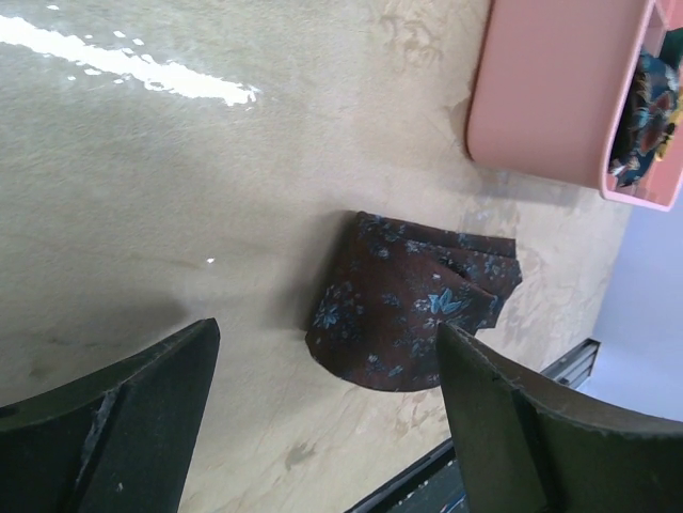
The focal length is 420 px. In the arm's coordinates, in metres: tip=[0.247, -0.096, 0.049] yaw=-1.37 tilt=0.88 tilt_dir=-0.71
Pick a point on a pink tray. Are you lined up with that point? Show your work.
Pink tray: at (558, 58)
Where the gripper would land if lowered vertically: (258, 292)
Gap right in the image: about 0.155 m
Gap up in the image: about 0.100 m
Image right, in the arm's axes = (cos(yaw), sin(yaw)) = (cos(-1.37), sin(-1.37)) = (0.199, -0.980)
Image up, in the arm's axes = (-sin(yaw), cos(yaw)) = (0.980, 0.199)
Move = gap right * image right + gap up * image up = 0.155 * (0.199, -0.980) + 0.100 * (0.980, 0.199) = (0.129, -0.132) m
Goal = tip + move = (0.247, -0.096) + (0.129, -0.132) = (0.376, -0.228) m
Distance to move = sqrt(0.129^2 + (-0.132)^2) = 0.185 m
Lined up (within 0.02 m)? 0.185 >= 0.02, so no
